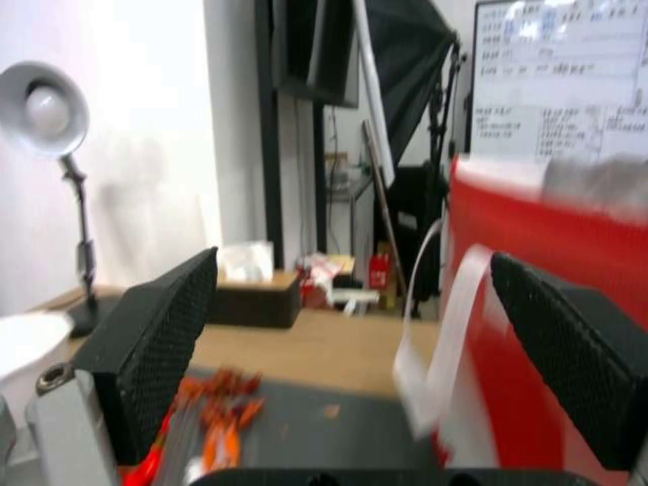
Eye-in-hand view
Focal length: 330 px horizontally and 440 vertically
* **closest between the surface at column 353, row 166 and the surface at column 311, row 285:** the surface at column 311, row 285
* **the surface at column 150, row 216 distance from viewpoint:** 3 ft
* **the surface at column 40, row 168 depth from viewpoint:** 3 ft
* **the surface at column 150, row 216 distance from the surface at column 393, row 154:** 3 ft
